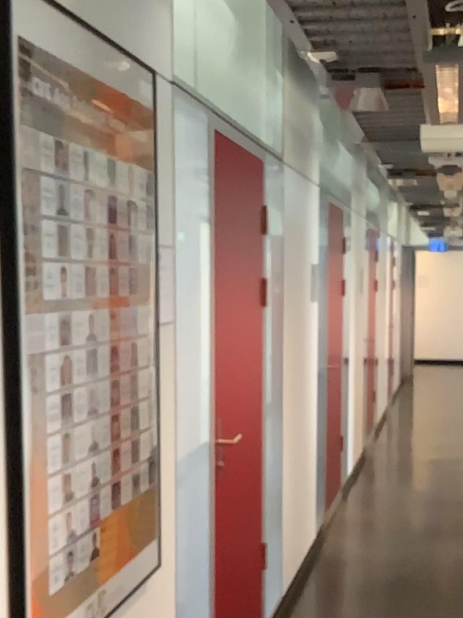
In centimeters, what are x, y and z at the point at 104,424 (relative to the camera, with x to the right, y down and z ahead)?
(-28, 26, 242)

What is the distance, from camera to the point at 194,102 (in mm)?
3263

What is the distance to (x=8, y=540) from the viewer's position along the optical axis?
1986mm

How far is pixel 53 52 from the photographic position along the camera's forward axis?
2176 mm

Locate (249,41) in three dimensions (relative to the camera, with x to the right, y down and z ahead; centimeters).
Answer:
(7, -97, 404)

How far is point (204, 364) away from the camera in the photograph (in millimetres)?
3613

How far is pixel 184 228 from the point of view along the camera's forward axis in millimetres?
3221

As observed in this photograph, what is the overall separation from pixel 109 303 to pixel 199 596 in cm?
138

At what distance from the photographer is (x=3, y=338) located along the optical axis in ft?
6.49

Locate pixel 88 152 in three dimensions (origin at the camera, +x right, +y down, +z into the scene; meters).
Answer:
(-0.30, -0.33, 2.34)

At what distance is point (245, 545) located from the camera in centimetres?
430

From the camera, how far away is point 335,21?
3.06 metres

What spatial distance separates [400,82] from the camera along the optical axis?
408 cm
